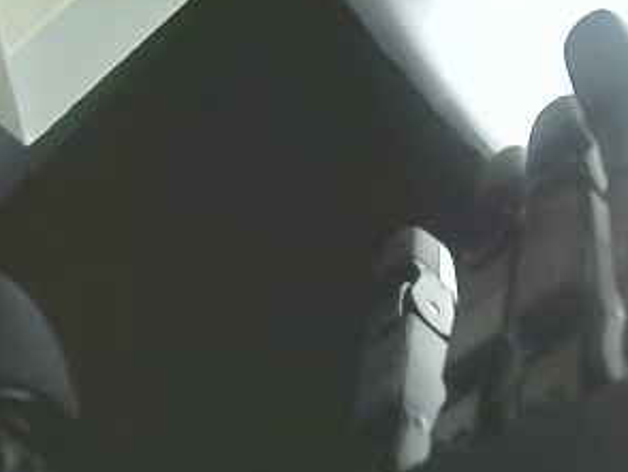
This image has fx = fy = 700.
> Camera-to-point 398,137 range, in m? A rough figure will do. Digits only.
0.75
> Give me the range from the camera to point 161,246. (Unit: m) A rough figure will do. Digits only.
0.83
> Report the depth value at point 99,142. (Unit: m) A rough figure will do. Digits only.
0.85
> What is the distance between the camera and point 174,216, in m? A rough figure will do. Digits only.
0.83
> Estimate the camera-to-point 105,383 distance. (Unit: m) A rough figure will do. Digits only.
0.86
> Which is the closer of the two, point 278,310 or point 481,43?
point 481,43
